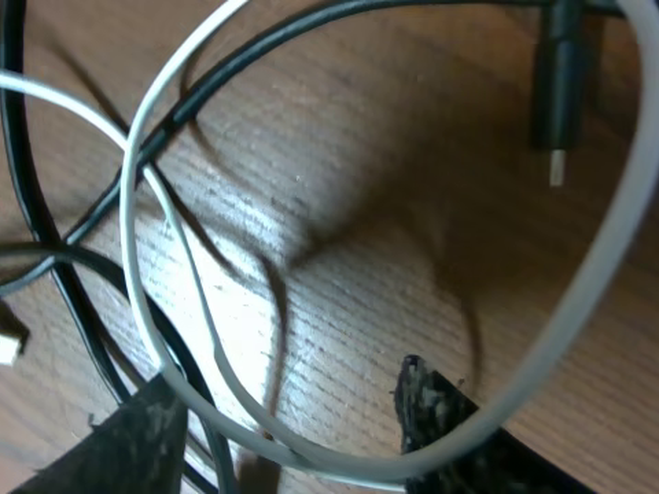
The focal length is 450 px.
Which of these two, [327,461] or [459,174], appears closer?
[327,461]

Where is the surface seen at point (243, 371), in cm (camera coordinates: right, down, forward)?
(-2.7, 3.8, 13.5)

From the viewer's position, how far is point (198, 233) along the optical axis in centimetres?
12.4

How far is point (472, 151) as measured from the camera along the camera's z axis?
0.359 ft

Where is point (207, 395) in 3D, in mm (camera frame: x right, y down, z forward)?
(-37, 45, 132)

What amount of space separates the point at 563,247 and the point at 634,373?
3.8cm

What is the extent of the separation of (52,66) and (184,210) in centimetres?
5.4

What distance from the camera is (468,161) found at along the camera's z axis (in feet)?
0.36

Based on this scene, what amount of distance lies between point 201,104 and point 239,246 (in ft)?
0.13

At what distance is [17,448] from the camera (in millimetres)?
159

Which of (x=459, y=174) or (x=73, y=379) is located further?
(x=73, y=379)

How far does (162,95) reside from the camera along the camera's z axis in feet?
0.37

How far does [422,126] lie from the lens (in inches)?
4.30

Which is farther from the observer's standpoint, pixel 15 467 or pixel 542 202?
pixel 15 467

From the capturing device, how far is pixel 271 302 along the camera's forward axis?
0.13m

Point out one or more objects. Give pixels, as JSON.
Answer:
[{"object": "white strand", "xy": [128, 194]}]

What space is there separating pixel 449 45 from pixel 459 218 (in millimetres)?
40

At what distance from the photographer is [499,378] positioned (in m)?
0.12
